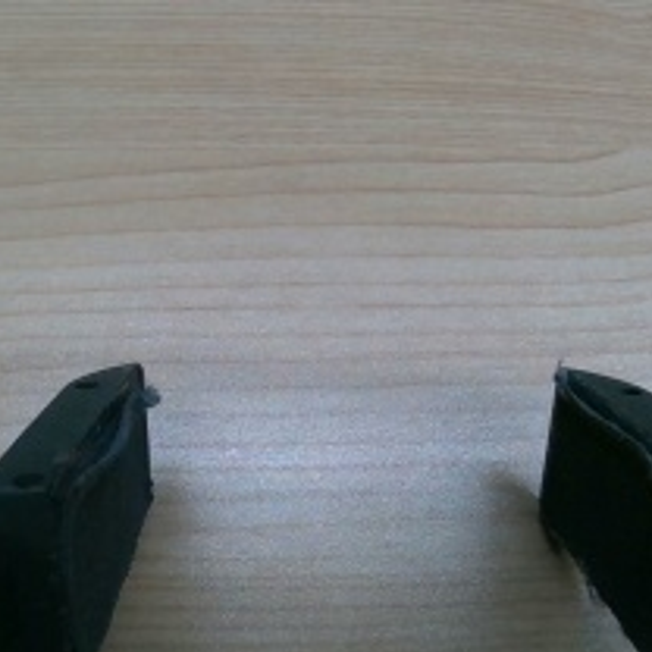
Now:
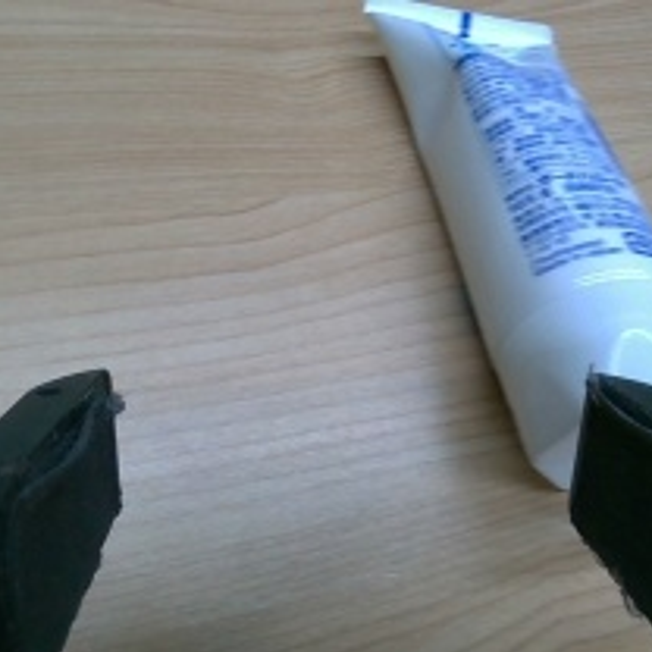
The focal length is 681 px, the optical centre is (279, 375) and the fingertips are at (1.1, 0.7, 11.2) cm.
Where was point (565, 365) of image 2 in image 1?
out of view
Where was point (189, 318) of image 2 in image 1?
[516, 275]
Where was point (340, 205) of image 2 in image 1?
out of view
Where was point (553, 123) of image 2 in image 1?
out of view
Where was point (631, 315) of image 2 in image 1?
out of view
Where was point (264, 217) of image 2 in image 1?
[605, 169]
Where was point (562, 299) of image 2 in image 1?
out of view
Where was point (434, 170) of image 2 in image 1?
out of view
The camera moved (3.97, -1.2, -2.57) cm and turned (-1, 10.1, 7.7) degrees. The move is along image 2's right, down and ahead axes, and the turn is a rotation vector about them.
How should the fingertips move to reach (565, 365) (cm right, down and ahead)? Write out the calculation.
Same point in image 1: out of view, so can't triangulate
Depth ≈ 12.2 cm
Right of the camera = (x - centre x) · depth / focal length = (565 - 279) · 12.2 / 681 = 5.1 cm
Down from the camera = (y - centre y) · depth / focal length = (365 - 375) · 12.2 / 681 = -0.2 cm
Offset = (right, down, depth) - fingertips = (5.1, -0.2, 12.2) - (1.1, 0.7, 11.2) = (4.0, -0.9, 1.0) cm
Would closing now pinch that exact spot? maybe
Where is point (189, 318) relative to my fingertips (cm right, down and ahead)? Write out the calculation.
Same point in image 1: (516, 275)
Lens distortion: small
Corrected for the turn = (516, 275) rotated by (1, -10.1, -7.7) degrees = (373, 245)
Shift in x = 373 - 189 = 184 px
Pixels from centre = 373 - 279 = 94 px
Depth = (focal length · move right - pixels from centre · move ahead) / shift = (681 · 3.97 - 94 · (-2.57)) / 184 = (2703.57 - (-241.58)) / 184 = 2945.15 / 184 = 16.0 cm
Right of the camera = (x - centre x) · depth / focal length = (189 - 279) · 16.0 / 681 = -2.1 cm
Down from the camera = (y - centre y) · depth / focal length = (318 - 375) · 16.0 / 681 = -1.3 cm
Offset = (right, down, depth) - fingertips = (-2.1, -1.3, 16.0) - (1.1, 0.7, 11.2) = (-3.2, -2.0, 4.8) cm
Would closing now pinch that exact spot? no
